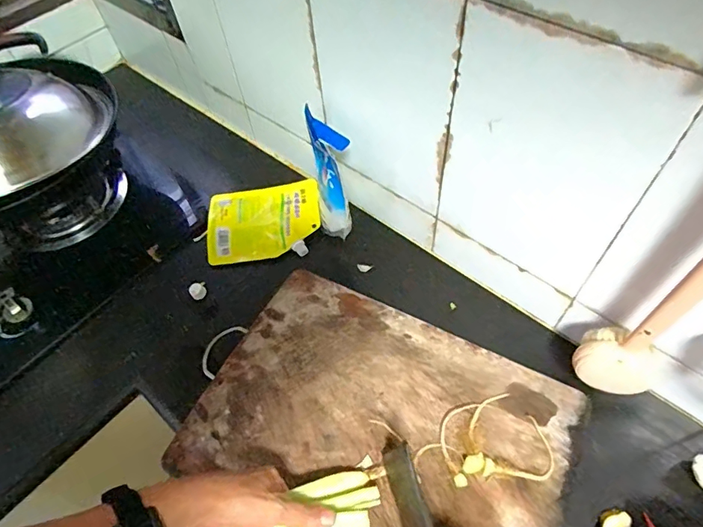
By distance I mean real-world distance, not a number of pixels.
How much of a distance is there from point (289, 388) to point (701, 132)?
0.47 m

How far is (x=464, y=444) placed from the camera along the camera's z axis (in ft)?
1.70

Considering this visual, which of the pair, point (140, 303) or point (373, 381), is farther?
point (140, 303)

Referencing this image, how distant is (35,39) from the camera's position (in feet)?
2.65

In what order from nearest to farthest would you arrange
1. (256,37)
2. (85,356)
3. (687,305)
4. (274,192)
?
(687,305), (85,356), (274,192), (256,37)

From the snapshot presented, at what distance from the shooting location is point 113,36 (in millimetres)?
1020

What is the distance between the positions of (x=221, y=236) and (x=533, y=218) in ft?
1.50

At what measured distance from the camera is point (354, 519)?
467 mm

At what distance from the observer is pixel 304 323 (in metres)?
0.62

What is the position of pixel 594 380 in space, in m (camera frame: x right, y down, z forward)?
(0.264, 0.127, 0.508)

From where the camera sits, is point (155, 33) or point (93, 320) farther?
point (155, 33)

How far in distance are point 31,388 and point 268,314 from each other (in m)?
0.35

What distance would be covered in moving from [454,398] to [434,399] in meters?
0.02

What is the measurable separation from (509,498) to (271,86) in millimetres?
950

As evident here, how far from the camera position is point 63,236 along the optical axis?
774mm

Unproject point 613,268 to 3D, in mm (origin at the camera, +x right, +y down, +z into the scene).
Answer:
(274, 5, 489)

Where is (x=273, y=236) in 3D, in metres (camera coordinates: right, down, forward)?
(-0.122, -0.041, 0.731)

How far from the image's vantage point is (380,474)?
50.8 centimetres

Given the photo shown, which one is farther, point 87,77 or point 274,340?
point 87,77

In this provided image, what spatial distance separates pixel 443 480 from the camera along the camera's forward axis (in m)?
0.50

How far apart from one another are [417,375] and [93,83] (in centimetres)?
77.2

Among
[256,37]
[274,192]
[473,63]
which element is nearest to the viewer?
[473,63]

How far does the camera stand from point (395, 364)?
0.58 m
